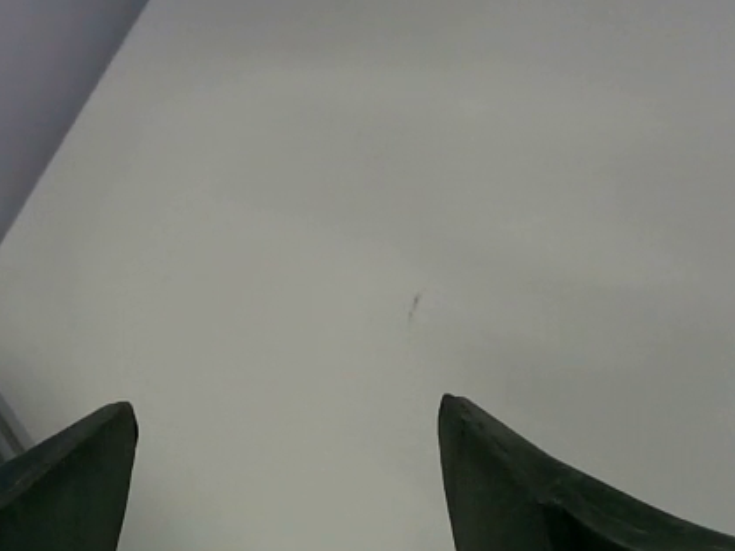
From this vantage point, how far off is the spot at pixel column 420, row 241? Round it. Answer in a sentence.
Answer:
The distance from the camera to the spot at pixel column 420, row 241 is 32 centimetres.
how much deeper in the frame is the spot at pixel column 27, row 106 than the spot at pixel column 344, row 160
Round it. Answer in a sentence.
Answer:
Subtracting the depth of the spot at pixel column 344, row 160 from that of the spot at pixel column 27, row 106 gives 26 centimetres.
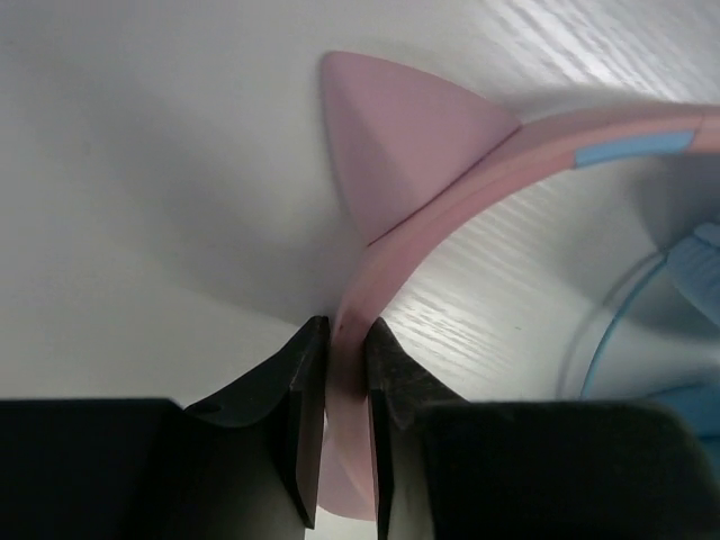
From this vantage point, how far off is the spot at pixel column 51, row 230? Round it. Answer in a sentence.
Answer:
The distance from the camera to the spot at pixel column 51, row 230 is 13 centimetres.
